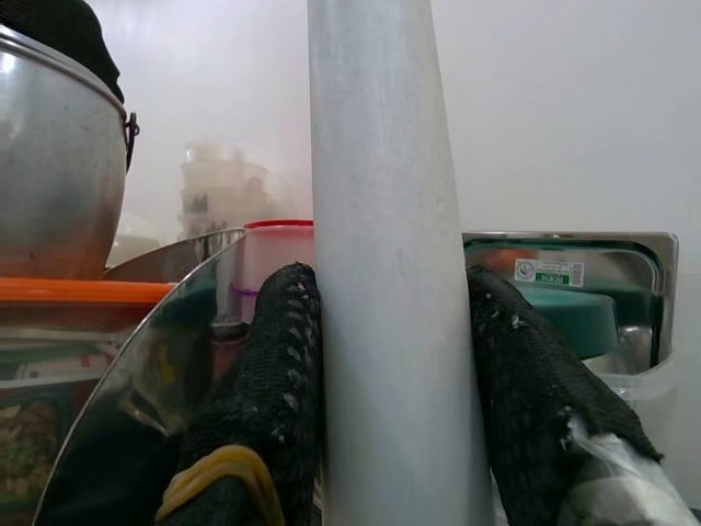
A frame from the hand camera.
Now find how far the spot at pixel (32, 58) is from the long white plastic table leg at (385, 218).
Roughly 0.44 meters.
Give the 3D distance separating the spot at pixel (601, 263) and the spot at pixel (104, 215).
Roughly 0.59 meters.
How far into the scene is the spot at pixel (417, 457), counting from the camera?
Roughly 0.07 meters.
how far away is the spot at pixel (125, 160) from the camera in this shot
Roughly 0.51 meters.
Quick one: depth of the long white plastic table leg at (385, 218)?
Roughly 0.08 meters.
Next, the distance between the spot at pixel (417, 457) and the spot at pixel (110, 175).
Roughly 0.50 meters.
The spot at pixel (32, 58) vs the spot at pixel (333, 70): is the first one farther from the camera?
Yes.
depth of the spot at pixel (104, 215)
Roughly 0.49 meters.
